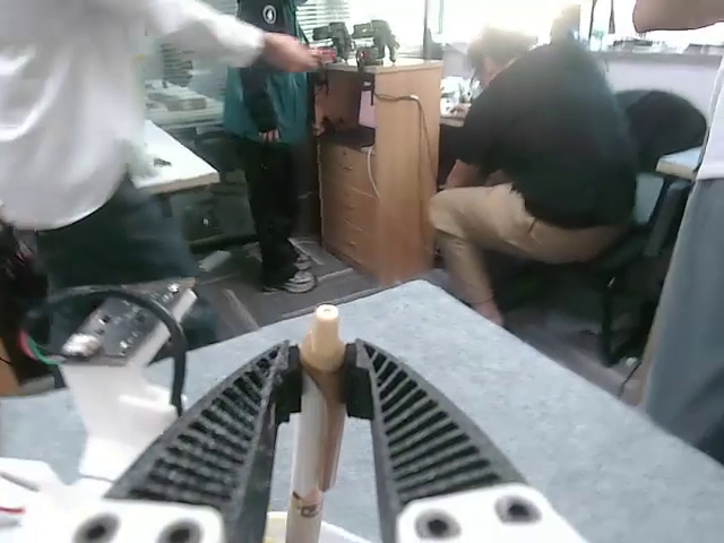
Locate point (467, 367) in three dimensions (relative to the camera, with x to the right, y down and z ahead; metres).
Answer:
(0.126, 0.114, 0.578)

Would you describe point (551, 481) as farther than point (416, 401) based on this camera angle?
Yes

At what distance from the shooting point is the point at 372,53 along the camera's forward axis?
67.31 inches

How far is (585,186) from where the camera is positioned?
122.1 centimetres

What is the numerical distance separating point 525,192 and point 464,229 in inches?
9.11

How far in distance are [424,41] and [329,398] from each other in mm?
2558

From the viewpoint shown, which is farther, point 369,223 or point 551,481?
point 369,223

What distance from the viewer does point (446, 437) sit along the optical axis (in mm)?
93

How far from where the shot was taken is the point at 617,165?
4.012 ft

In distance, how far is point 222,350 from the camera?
0.60 meters

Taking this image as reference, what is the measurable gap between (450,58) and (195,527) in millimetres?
2643

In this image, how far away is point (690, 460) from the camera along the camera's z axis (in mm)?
463

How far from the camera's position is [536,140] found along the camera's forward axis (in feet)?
3.99

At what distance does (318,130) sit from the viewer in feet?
6.42

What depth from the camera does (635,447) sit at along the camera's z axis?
478 mm

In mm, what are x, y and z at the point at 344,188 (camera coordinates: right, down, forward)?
(-44, -308, 2033)

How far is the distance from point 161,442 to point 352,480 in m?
0.39

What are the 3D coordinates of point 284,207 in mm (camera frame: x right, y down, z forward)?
(-261, -215, 1889)

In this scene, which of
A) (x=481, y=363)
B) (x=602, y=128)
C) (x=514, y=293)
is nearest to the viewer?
(x=481, y=363)

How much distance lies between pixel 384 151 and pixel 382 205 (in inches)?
7.76

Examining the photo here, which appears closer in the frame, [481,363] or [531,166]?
[481,363]

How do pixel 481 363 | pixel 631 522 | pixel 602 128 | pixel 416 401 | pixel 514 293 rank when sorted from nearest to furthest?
pixel 416 401
pixel 631 522
pixel 481 363
pixel 602 128
pixel 514 293

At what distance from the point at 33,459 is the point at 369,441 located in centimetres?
30.7
